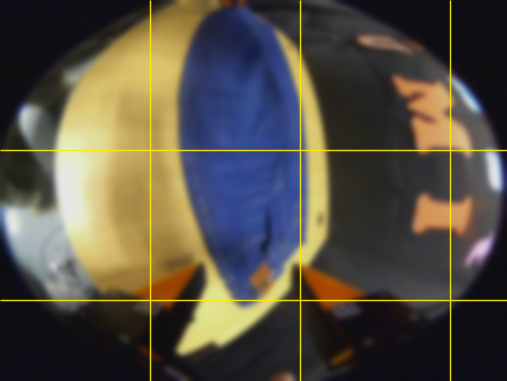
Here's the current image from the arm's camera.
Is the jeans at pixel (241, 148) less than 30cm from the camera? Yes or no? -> Yes
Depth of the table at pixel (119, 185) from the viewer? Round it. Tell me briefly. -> It's roughly 10cm from the lens.
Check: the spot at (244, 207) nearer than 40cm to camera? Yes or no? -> Yes
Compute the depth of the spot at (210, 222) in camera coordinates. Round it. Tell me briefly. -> Estimated at 16cm.
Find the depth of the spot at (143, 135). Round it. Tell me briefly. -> Approximately 11cm.
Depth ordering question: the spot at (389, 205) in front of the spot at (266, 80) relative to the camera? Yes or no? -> No
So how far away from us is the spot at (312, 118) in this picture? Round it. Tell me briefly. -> Maybe 55cm.
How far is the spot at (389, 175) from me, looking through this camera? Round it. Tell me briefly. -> Maybe 47cm.
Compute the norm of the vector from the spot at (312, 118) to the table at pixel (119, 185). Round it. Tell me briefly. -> Around 63cm.
